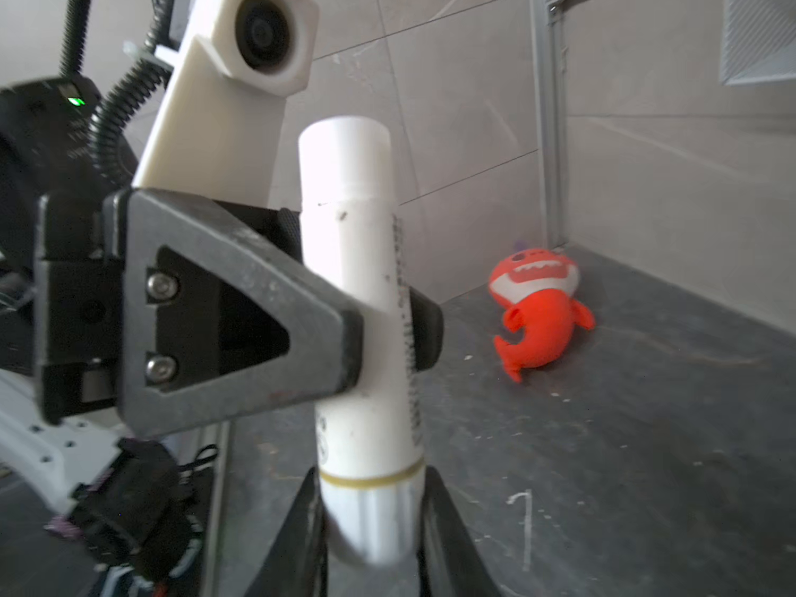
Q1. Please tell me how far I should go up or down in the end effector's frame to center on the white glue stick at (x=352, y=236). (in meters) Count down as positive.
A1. -0.061

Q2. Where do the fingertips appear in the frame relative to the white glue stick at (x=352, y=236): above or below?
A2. below

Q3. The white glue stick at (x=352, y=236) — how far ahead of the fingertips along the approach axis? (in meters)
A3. 0.010

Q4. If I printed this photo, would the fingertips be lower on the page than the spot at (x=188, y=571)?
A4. no

